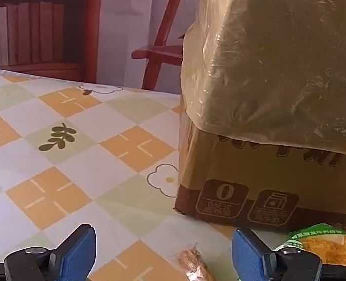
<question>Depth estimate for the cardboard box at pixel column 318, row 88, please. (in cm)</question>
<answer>22.2 cm</answer>
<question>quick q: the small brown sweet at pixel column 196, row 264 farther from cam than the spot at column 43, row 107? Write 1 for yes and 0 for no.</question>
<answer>0</answer>
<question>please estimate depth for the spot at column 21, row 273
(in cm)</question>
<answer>8.3 cm</answer>
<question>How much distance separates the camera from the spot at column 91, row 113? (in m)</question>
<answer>0.406 m</answer>
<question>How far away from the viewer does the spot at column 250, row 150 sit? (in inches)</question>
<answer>10.2 in</answer>
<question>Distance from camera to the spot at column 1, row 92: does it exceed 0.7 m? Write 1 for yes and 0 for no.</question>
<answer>0</answer>
